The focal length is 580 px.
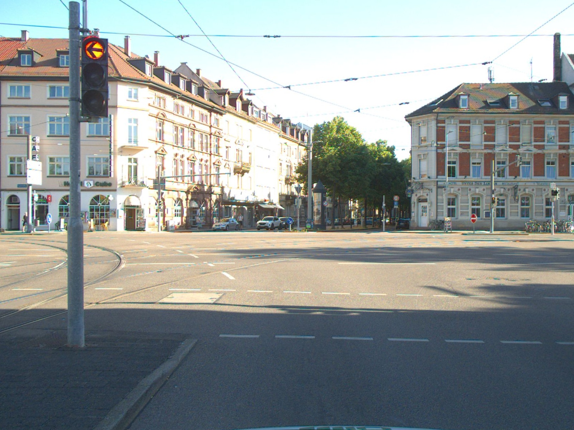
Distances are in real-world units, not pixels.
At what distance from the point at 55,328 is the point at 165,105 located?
58085 millimetres

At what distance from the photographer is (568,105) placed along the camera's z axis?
57078mm

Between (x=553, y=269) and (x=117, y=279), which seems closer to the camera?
(x=117, y=279)

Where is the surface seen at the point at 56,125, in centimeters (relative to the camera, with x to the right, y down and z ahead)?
(-2277, -844, 5833)

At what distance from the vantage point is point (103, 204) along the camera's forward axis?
207ft

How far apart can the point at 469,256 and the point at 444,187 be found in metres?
39.2

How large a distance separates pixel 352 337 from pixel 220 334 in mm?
1620

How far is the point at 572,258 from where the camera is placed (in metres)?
18.7

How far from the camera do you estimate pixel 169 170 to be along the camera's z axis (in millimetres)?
63771

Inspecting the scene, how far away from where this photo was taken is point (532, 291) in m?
11.3

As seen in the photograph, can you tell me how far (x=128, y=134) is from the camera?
58372 millimetres

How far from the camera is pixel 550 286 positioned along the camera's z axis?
11.9 meters

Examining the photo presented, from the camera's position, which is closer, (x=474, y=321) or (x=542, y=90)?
(x=474, y=321)

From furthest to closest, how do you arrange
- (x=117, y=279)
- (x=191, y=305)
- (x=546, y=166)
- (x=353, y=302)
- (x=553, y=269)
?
1. (x=546, y=166)
2. (x=553, y=269)
3. (x=117, y=279)
4. (x=353, y=302)
5. (x=191, y=305)

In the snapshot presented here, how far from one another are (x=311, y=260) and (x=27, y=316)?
10.3 metres

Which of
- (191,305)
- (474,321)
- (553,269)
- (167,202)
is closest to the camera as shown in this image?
(474,321)

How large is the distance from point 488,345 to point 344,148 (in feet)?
204

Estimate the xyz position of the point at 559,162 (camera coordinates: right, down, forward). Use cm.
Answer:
(2738, -504, 5689)

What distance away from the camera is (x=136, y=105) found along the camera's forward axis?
193 feet

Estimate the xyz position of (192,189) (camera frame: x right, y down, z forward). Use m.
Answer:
(-11.04, -2.89, 68.07)

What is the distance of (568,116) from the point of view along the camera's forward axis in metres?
56.9

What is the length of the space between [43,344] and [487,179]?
182 feet

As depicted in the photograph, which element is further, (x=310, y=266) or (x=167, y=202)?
(x=167, y=202)
